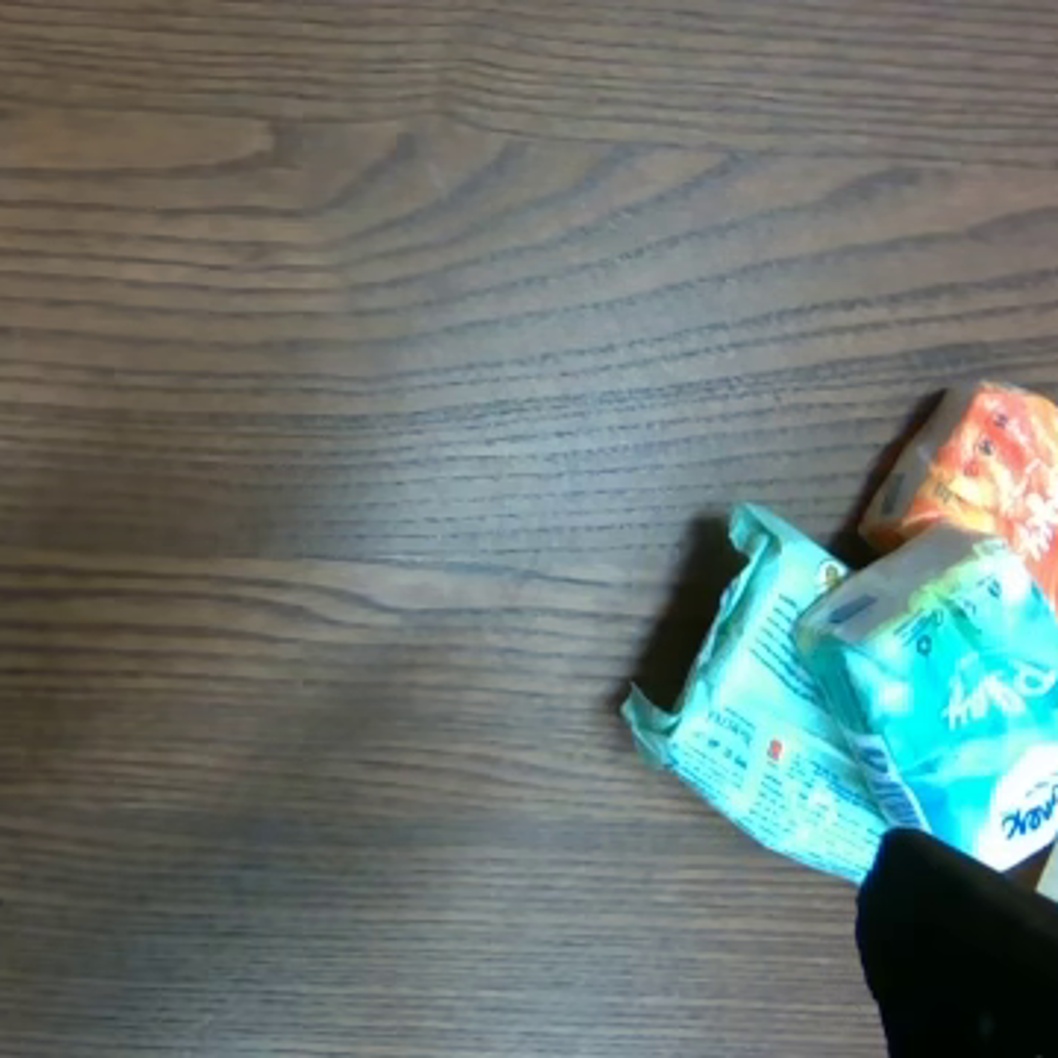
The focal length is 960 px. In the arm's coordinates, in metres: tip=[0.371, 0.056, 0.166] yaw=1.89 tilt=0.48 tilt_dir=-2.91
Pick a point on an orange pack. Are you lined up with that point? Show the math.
Orange pack: pixel (1006, 471)
Going straight down, the gripper lands at: (367, 664)
Offset right in the picture ≈ 0.169 m
Offset up in the picture ≈ 0.055 m
Picture right, in the arm's axes = (cos(yaw), sin(yaw)) = (cos(1.89), sin(1.89)) = (-0.314, 0.949)
Picture up, in the arm's axes = (-sin(yaw), cos(yaw)) = (-0.949, -0.314)
Move = offset right × picture right + offset up × picture up = 0.169 × (-0.314, 0.949) + 0.055 × (-0.949, -0.314) = (-0.105, 0.143) m
Target = tip + move = (0.371, 0.056) + (-0.105, 0.143) = (0.266, 0.199) m
Distance to move = √((-0.105)² + 0.143²) = 0.177 m
Lined up (within 0.02 m)? 0.177 ≥ 0.02, so no
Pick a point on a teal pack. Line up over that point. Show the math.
Teal pack: pixel (994, 759)
Going straight down, the gripper lands at: (367, 664)
Offset right in the picture ≈ 0.147 m
Offset up in the picture ≈ -0.016 m
Picture right, in the arm's axes = (cos(yaw), sin(yaw)) = (cos(1.89), sin(1.89)) = (-0.314, 0.949)
Picture up, in the arm's axes = (-sin(yaw), cos(yaw)) = (-0.949, -0.314)
Move = offset right × picture right + offset up × picture up = 0.147 × (-0.314, 0.949) + (-0.016) × (-0.949, -0.314) = (-0.031, 0.145) m
Target = tip + move = (0.371, 0.056) + (-0.031, 0.145) = (0.340, 0.201) m
Distance to move = √((-0.031)² + 0.145²) = 0.148 m
Lined up before the move (within 0.02 m)? 0.148 ≥ 0.02, so no
